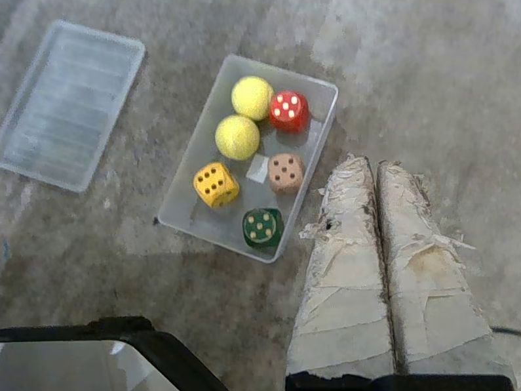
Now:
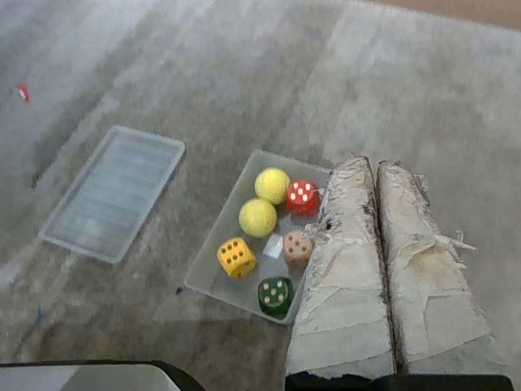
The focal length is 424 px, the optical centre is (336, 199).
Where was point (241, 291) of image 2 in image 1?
[224, 221]
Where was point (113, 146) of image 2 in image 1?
[58, 48]
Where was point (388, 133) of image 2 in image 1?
[390, 27]
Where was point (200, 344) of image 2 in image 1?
[184, 279]
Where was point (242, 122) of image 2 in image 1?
[212, 13]
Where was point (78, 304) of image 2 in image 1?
[47, 236]
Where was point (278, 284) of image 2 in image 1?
[264, 217]
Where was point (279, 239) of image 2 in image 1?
[263, 161]
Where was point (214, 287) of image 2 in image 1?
[195, 217]
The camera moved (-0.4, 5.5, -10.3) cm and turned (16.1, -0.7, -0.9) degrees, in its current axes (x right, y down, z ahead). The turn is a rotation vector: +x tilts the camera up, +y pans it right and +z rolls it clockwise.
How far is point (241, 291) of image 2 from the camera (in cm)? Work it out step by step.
In image 1: (224, 221)
Lens distortion: small
Corrected for the turn = (224, 221) rotated by (-16.1, 0.7, 0.9) degrees = (222, 343)
Shift in y = 343 − 291 = 52 px
Pixels from centre = 343 − 199 = 144 px
Depth = (focal length × move down − pixels from centre × move ahead) / shift = (424 × 5.5 − 144 × (-10.3)) / 52 = (2332 − (-1483.2)) / 52 = 3815.2 / 52 = 73.4 cm
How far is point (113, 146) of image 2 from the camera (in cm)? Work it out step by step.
In image 1: (58, 48)
Lens distortion: small
Corrected for the turn = (58, 48) rotated by (-16.1, 0.7, 0.9) degrees = (82, 170)
Shift in x = 82 − 113 = -31 px
Pixels from centre = 82 − 336 = -254 px
Depth = (focal length × move right − pixels from centre × move ahead) / shift = (424 × (-0.4) − (-254) × (-10.3)) / (-31) = (-169.6 − 2616.2) / (-31) = -2785.8 / (-31) = 89.9 cm
